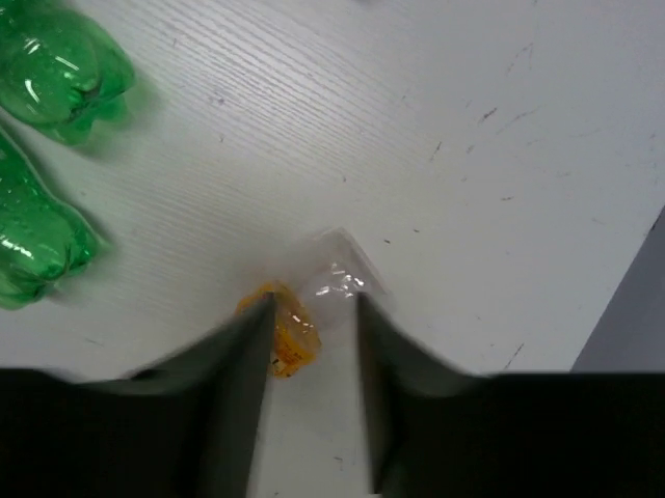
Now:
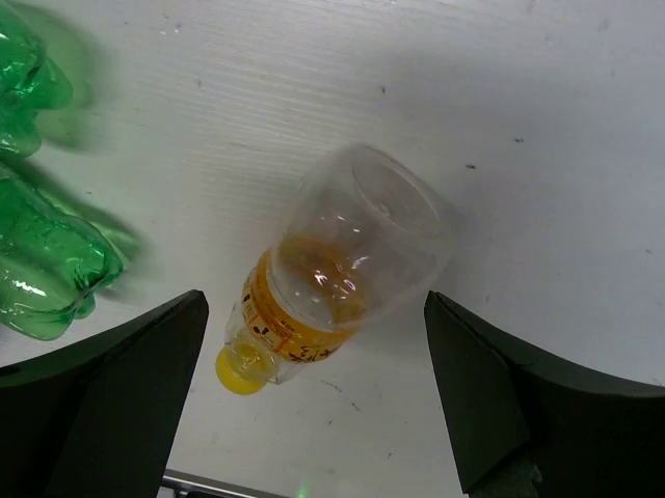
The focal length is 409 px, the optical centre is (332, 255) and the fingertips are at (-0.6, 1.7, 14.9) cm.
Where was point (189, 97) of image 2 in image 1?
[209, 144]
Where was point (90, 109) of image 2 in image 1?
[124, 132]
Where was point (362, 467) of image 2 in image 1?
out of view
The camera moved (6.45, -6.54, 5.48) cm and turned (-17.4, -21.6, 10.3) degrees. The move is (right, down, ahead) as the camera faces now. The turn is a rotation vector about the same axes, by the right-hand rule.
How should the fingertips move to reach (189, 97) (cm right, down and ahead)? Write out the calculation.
Same point in image 1: (209, 144)
Lens distortion: small
Corrected for the turn = (209, 144) rotated by (17.4, 21.6, -10.3) degrees = (331, 16)
Disparity in x = 331 - 189 = 142 px
Pixels from centre = 331 - 332 = -1 px
Depth = (focal length * move right - pixels from centre * move ahead) / disparity = (409 * 6.45 - (-1) * 5.48) / 142 = (2638.05 - (-5.48)) / 142 = 2643.53 / 142 = 18.6 cm
Right of the camera = (x - centre x) * depth / focal length = (189 - 332) * 18.6 / 409 = -6.5 cm
Down from the camera = (y - centre y) * depth / focal length = (97 - 255) * 18.6 / 409 = -7.2 cm
From the fingertips = (right, down, depth) - fingertips = (-6.5, -7.2, 18.6) - (-0.6, 1.7, 14.9) = (-5.9, -8.9, 3.7) cm
If I closed now, would that point be between the fingertips? no
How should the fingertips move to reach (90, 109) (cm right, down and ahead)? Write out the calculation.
Same point in image 1: (124, 132)
Lens distortion: small
Corrected for the turn = (124, 132) rotated by (17.4, 21.6, -10.3) degrees = (251, 32)
Disparity in x = 251 - 90 = 161 px
Pixels from centre = 251 - 332 = -81 px
Depth = (focal length * move right - pixels from centre * move ahead) / disparity = (409 * 6.45 - (-81) * 5.48) / 161 = (2638.05 - (-443.88)) / 161 = 3081.93 / 161 = 19.1 cm
Right of the camera: about -11.5 cm
Down from the camera: about -6.9 cm
From the fingertips = (right, down, depth) - fingertips = (-11.5, -6.9, 19.1) - (-0.6, 1.7, 14.9) = (-10.9, -8.6, 4.2) cm
If I closed now, would that point be between the fingertips? no
